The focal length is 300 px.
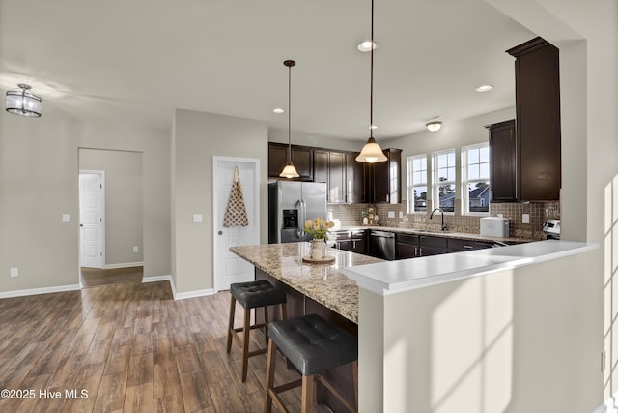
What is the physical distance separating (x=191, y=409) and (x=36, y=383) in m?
1.30

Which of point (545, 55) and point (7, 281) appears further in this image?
point (7, 281)

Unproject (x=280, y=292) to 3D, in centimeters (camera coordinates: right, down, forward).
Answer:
(-23, 70, 240)

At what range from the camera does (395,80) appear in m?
3.29

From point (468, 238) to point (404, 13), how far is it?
2.99m

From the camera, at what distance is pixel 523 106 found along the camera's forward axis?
226 cm

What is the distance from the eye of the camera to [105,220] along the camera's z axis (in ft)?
20.7

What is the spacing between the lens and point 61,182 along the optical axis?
15.1 feet

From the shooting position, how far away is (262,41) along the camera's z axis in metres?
2.50

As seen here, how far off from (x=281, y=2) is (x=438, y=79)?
6.72 ft

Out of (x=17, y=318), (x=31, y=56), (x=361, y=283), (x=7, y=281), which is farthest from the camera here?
(x=7, y=281)

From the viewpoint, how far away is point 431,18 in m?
2.20

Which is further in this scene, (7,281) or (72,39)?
(7,281)

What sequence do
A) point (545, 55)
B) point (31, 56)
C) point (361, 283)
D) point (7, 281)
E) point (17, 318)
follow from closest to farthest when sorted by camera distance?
point (361, 283) < point (545, 55) < point (31, 56) < point (17, 318) < point (7, 281)

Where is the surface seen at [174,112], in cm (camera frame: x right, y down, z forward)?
(-193, -134, 424)

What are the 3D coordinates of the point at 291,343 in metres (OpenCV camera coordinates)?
(-0.09, 0.70, 1.51)

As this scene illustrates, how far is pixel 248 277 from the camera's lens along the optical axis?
15.7 feet

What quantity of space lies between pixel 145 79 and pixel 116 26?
980mm

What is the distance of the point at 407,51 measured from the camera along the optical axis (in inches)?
105

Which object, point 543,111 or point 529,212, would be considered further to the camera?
point 529,212

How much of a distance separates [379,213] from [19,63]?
5.80 m

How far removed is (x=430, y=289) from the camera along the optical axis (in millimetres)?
1039

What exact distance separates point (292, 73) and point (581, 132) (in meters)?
2.45
